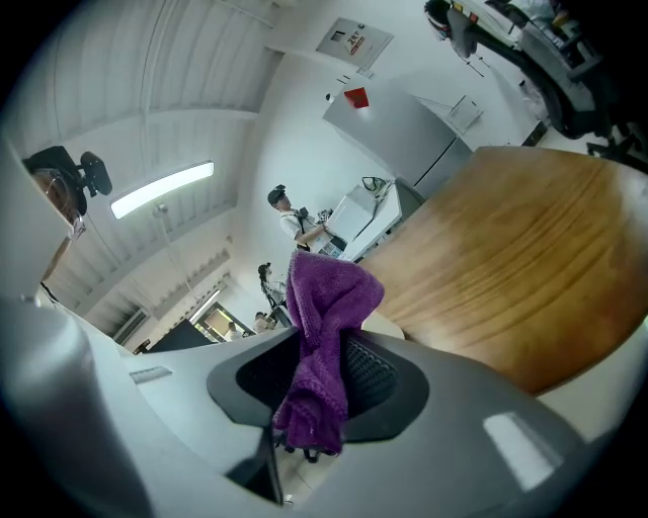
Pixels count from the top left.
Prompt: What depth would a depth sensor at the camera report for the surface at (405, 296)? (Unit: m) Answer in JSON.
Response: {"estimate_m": 0.31}

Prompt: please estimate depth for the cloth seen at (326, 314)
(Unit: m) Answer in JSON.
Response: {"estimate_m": 0.10}

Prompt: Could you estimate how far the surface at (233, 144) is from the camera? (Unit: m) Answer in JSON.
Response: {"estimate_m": 1.89}

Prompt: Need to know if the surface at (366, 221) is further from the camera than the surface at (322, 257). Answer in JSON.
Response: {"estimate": true}

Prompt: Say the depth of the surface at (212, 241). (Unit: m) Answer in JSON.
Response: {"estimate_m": 3.11}

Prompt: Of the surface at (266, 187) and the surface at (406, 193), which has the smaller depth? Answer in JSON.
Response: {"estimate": "surface at (406, 193)"}

